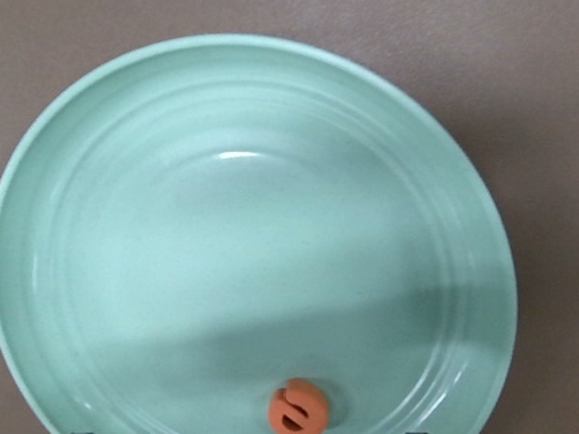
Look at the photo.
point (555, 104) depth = 180 millimetres.
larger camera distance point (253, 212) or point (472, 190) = Point (253, 212).
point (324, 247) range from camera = 199 millimetres.
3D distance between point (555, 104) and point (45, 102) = 188 millimetres.
